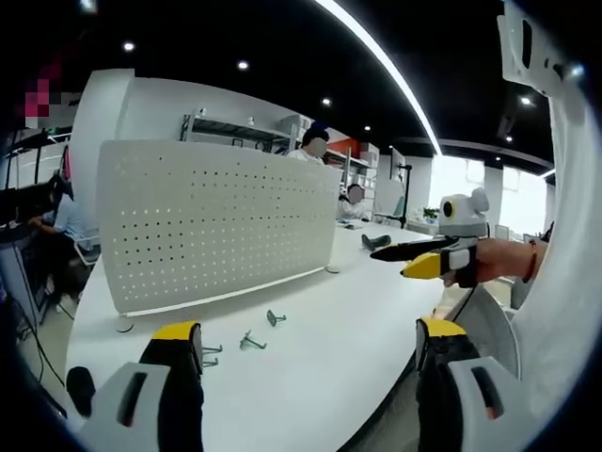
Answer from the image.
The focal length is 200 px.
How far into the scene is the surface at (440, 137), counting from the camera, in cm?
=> about 380.8cm
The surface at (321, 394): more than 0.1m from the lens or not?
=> yep
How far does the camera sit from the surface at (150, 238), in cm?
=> about 31.3cm
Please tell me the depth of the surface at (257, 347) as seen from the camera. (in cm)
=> about 31.9cm
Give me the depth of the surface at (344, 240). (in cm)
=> about 122.5cm
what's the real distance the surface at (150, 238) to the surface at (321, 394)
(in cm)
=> about 41.7cm
